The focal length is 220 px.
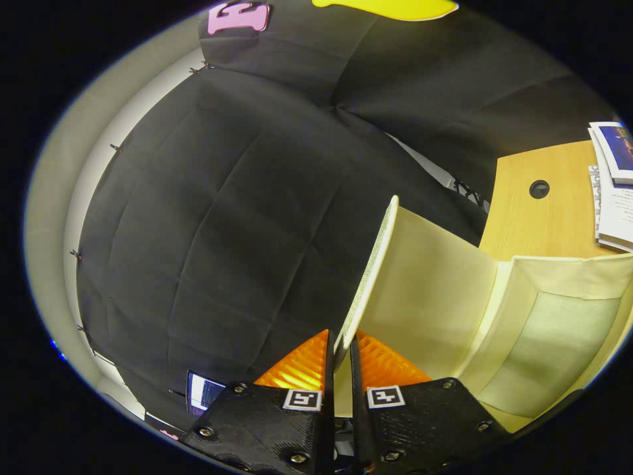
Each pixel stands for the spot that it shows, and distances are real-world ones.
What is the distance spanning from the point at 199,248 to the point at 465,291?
2.566 feet

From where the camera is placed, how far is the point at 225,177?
0.712 meters

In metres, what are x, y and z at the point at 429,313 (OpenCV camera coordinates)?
(0.097, 0.076, 0.158)

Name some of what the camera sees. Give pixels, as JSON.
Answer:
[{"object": "light wooden table", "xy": [539, 224]}, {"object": "open storage box", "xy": [555, 336]}]

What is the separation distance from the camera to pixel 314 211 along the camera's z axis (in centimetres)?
74.4

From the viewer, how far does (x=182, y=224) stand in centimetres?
69.7

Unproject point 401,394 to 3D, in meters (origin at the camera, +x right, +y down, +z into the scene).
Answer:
(0.029, 0.066, 0.055)

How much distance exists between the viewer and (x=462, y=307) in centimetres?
16.5

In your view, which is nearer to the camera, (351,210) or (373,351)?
(373,351)

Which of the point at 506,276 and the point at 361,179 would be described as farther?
the point at 361,179

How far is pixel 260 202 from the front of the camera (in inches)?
28.65

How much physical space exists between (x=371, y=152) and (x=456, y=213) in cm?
46.4

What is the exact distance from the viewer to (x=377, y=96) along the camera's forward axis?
0.548 meters

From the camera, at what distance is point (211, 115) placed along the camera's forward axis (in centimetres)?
68.9

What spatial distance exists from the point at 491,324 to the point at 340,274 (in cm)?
60.7

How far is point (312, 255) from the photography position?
0.746 meters

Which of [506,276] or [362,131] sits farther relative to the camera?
[362,131]

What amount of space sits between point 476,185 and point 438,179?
0.167m
